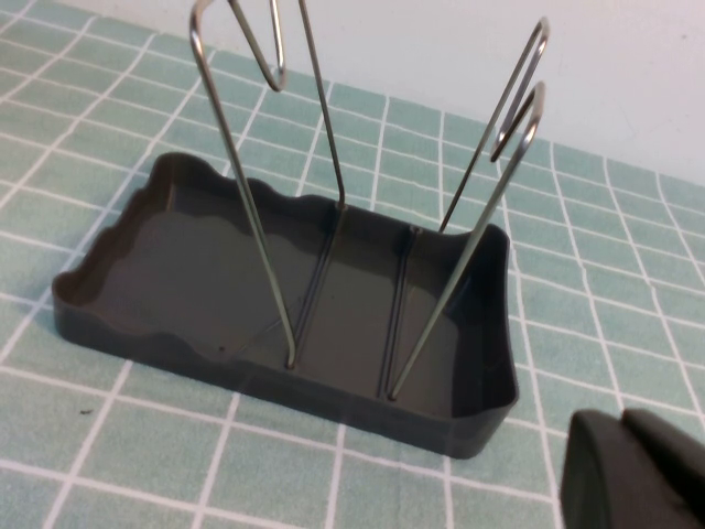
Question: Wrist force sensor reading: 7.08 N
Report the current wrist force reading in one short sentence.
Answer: The wrist force sensor reads 7.08 N.

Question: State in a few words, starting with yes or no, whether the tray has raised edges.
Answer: Yes, it has raised edges.

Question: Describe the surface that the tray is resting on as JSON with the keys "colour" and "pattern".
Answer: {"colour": "green", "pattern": "grid of white lines"}

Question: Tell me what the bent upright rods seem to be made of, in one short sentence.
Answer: The bent upright rods seem to be made of metal wire.

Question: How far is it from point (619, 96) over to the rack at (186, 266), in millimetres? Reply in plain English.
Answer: About 475 mm, straight-line.

